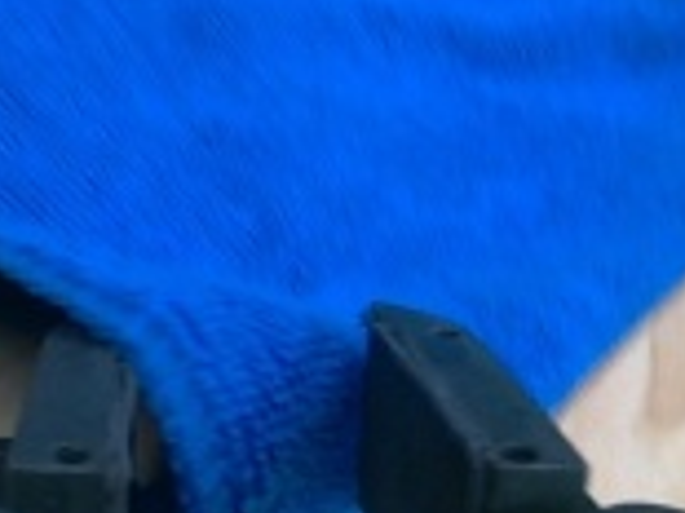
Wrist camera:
Pixel (439, 68) or pixel (620, 488): which one is farther away from the camera?
A. pixel (439, 68)
B. pixel (620, 488)
A

I'd like the distance from the camera to pixel (103, 413).
A. 14.4 cm
B. 7.7 cm
B

Tell me if pixel (488, 298) is nearer to the camera than 20 cm.
A. No
B. Yes
B

how far past pixel (33, 72) is pixel (576, 179), depth-wise
A. 4.7 cm
B. 8.3 cm
A

